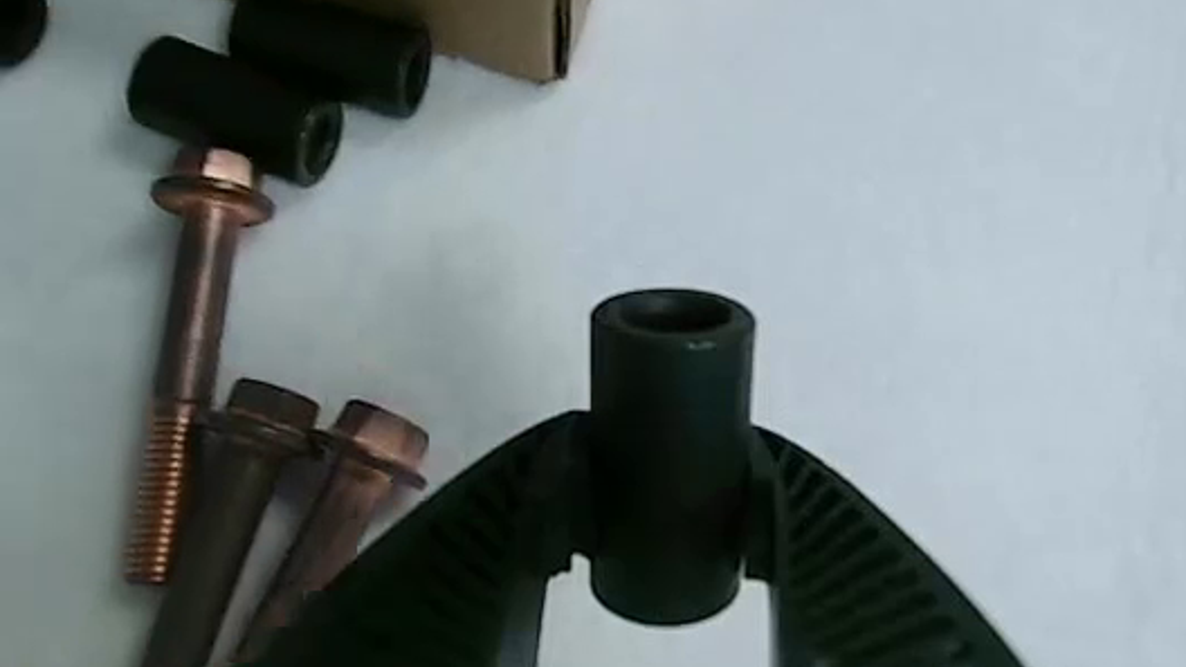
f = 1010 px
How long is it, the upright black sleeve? 4.4 centimetres
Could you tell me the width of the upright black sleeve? 2.1 centimetres
